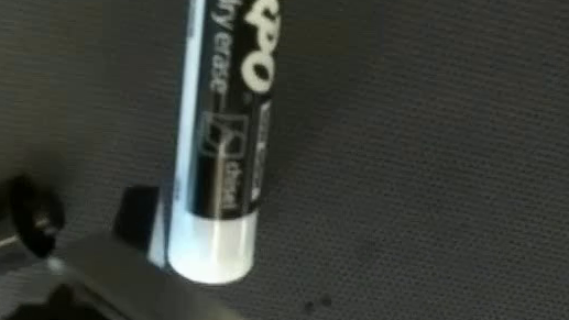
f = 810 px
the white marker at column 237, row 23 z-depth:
14.7 cm.
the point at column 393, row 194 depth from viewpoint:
18.6 cm.
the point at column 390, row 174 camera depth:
18.3 cm.
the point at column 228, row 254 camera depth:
16.9 cm.
